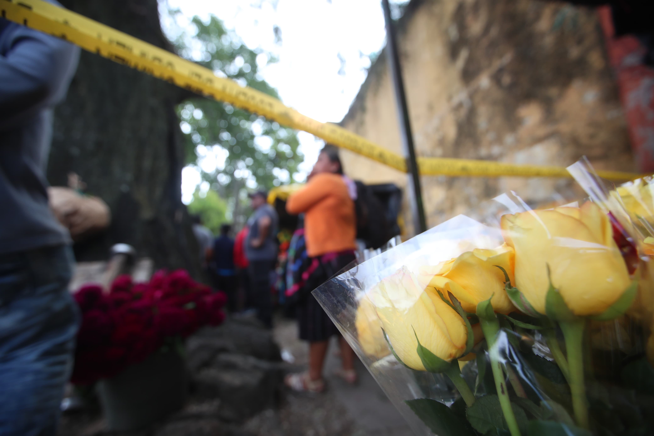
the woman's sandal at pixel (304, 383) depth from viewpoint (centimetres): 257.2
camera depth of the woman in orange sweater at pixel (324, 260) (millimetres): 2261
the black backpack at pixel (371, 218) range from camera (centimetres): 265.0
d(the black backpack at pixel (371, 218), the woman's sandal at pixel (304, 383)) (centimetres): 116.3
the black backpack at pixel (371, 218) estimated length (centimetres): 45.7
